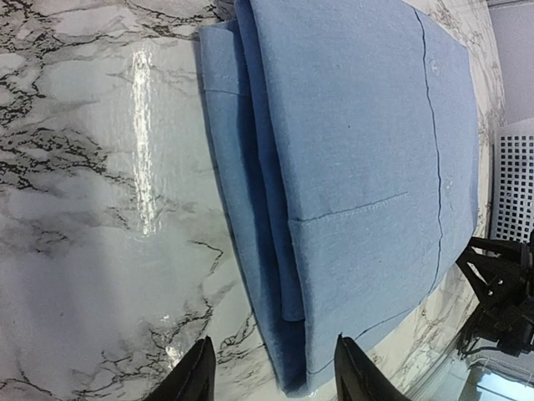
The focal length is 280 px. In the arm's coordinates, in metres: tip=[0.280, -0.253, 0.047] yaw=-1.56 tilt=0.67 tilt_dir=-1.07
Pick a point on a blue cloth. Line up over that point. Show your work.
Blue cloth: pixel (340, 102)
Spot straight below the gripper: (226, 310)
Error right in the picture ~ 0.047 m
Error up in the picture ~ 0.094 m
Picture right, in the arm's axes = (cos(yaw), sin(yaw)) = (cos(-1.56), sin(-1.56)) = (0.011, -1.000)
Picture up, in the arm's axes = (-sin(yaw), cos(yaw)) = (1.000, 0.011)
Move = error right * picture right + error up * picture up = 0.047 * (0.011, -1.000) + 0.094 * (1.000, 0.011) = (0.095, -0.046) m
Goal = tip + move = (0.280, -0.253) + (0.095, -0.046) = (0.375, -0.299) m
Distance to move = sqrt(0.095**2 + (-0.046)**2) = 0.106 m
Lined up to begin with (within 0.02 m)? 0.106 >= 0.02, so no
